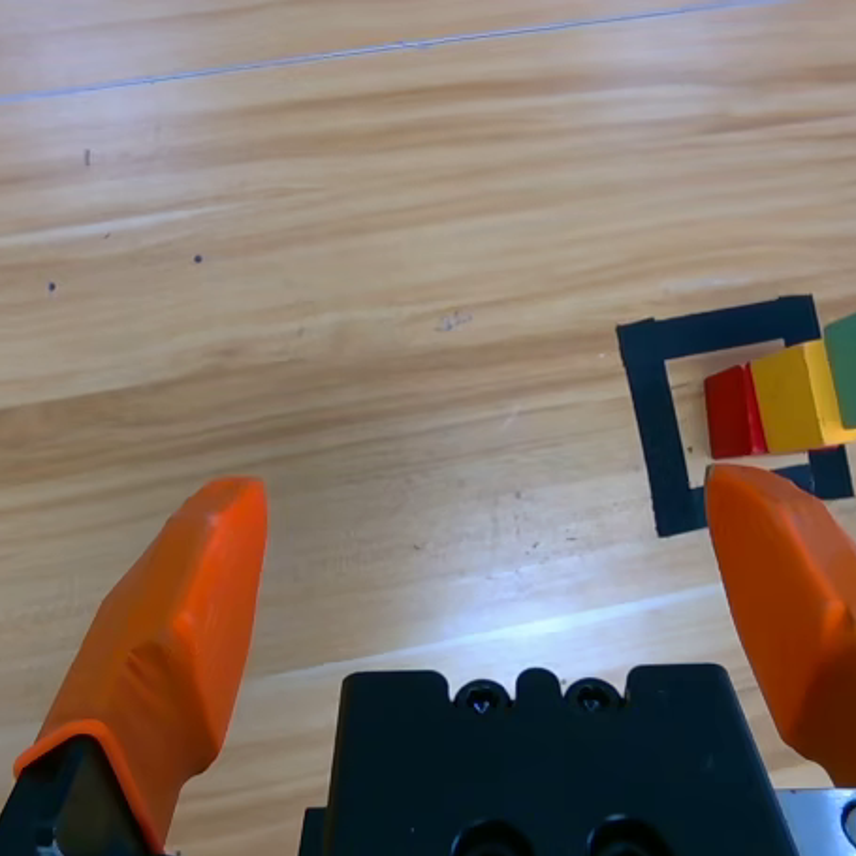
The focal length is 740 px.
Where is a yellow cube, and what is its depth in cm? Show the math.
Location: (792, 377)
Opposite edges: (820, 342), (841, 443)
Span in pixels = √((841 − 820)² + (443 − 342)²) = 103 px
Physical span ≈ 3.9 cm
Distance from the camera = focal length × physical span ÷ span in pixels = 740 × 3.9 ÷ 103 = 28.0 cm
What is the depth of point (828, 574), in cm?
9.9
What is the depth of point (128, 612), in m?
0.10
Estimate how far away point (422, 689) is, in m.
0.08
